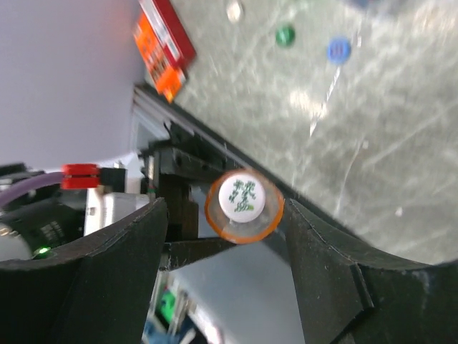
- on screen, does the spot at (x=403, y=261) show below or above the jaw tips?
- below
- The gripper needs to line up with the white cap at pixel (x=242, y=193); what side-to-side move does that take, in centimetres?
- 1.1cm right
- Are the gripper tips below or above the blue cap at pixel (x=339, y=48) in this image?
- below
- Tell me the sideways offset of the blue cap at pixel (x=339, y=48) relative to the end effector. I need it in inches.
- 6.0in right
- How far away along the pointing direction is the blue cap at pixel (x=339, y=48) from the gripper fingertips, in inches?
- 12.2in
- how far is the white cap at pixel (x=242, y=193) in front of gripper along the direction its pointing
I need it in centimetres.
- 3.1cm
